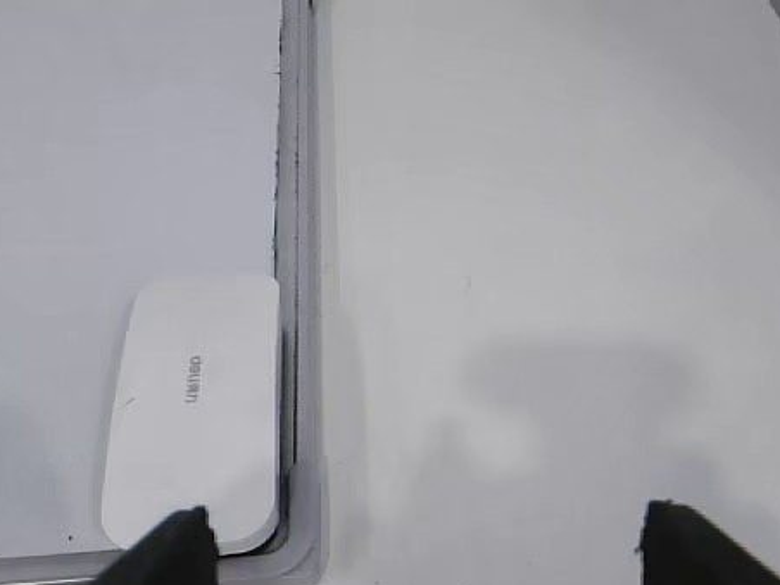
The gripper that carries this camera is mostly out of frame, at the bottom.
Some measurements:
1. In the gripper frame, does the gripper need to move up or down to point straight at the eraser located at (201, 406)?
down
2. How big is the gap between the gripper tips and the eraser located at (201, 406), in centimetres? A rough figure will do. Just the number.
22
